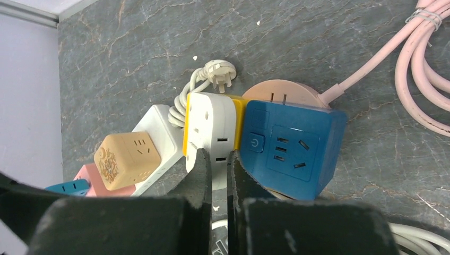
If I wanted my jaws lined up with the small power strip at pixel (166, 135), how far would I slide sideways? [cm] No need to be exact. 8 centimetres left
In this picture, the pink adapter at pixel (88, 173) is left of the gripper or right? Left
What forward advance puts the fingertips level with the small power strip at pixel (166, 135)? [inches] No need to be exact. Roughly 4 inches
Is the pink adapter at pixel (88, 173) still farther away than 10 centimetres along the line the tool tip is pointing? No
